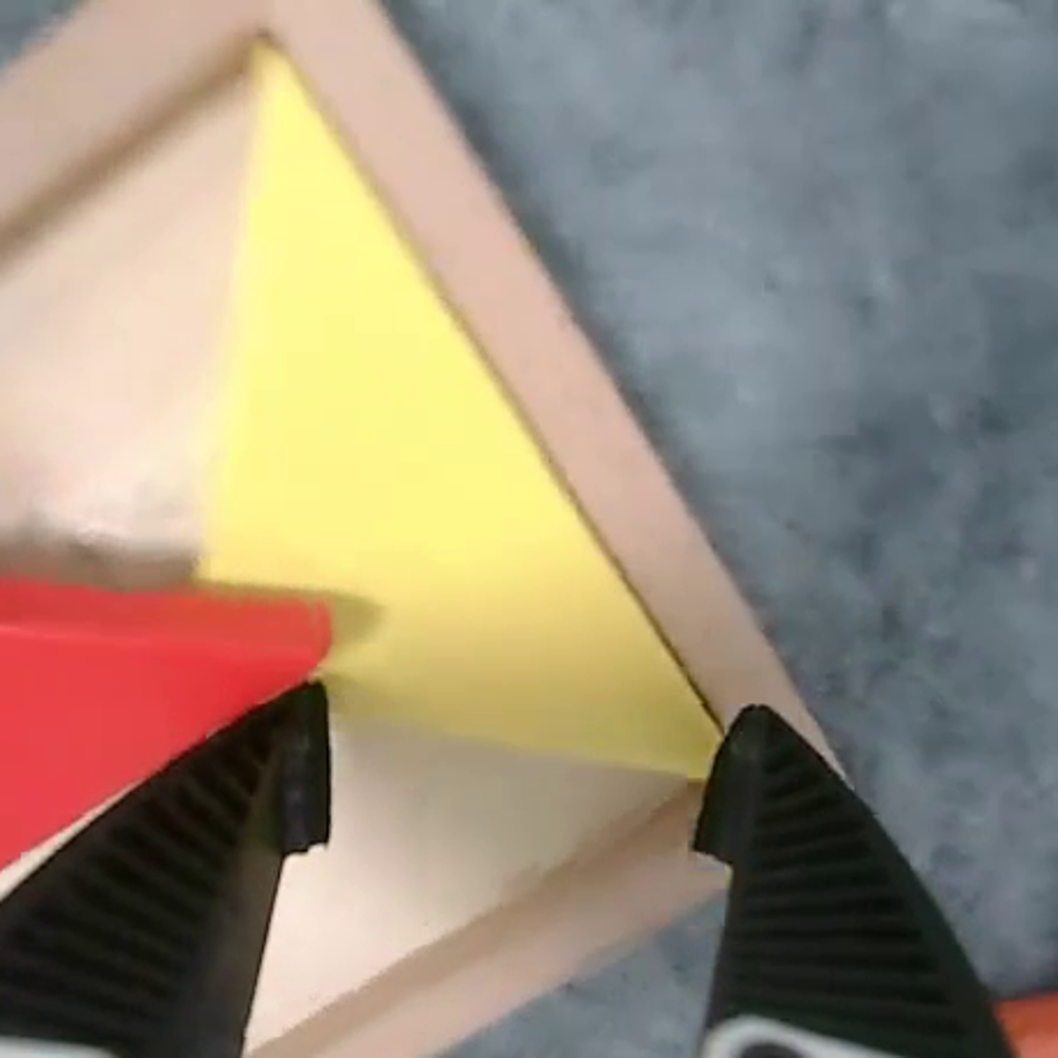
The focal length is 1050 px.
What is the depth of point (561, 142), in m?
0.117
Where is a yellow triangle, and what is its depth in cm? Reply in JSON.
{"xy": [383, 485], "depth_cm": 11.9}
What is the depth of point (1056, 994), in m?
0.157
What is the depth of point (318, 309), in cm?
11.2
